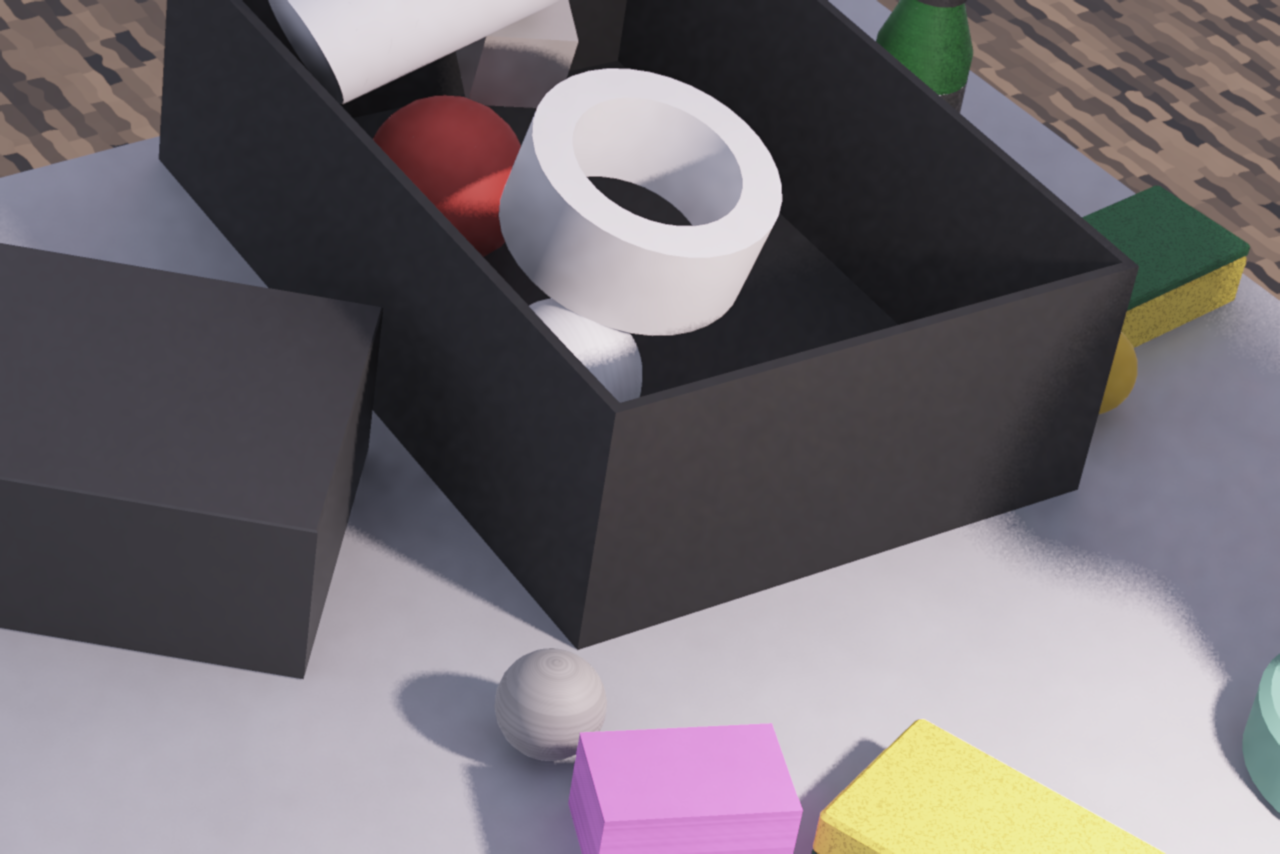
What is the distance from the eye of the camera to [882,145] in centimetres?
148.9

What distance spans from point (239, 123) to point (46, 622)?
0.950ft

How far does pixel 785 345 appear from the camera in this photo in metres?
1.487

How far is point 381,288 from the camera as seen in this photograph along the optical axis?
137.8 centimetres

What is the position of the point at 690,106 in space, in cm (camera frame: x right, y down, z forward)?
(2.2, -13.8, 140.6)

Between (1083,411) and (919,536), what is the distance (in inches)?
3.54

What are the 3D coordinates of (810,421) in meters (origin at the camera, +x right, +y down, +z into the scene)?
(0.068, -0.002, 1.303)

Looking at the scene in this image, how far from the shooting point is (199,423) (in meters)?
1.268

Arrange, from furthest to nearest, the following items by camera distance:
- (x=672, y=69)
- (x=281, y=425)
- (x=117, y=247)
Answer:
(x=672, y=69), (x=117, y=247), (x=281, y=425)

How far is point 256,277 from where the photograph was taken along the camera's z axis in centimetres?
148.0

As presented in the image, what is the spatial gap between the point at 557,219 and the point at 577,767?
0.815 ft

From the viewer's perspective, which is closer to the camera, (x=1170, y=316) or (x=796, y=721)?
(x=796, y=721)

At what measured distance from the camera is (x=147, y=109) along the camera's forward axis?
9.940 ft

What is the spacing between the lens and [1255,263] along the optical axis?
3.073 m

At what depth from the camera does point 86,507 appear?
123.0cm

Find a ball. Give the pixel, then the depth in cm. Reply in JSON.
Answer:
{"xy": [549, 703], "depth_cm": 122.6}

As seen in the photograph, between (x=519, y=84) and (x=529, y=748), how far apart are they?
38.0cm

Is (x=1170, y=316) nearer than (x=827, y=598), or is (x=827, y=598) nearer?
(x=827, y=598)
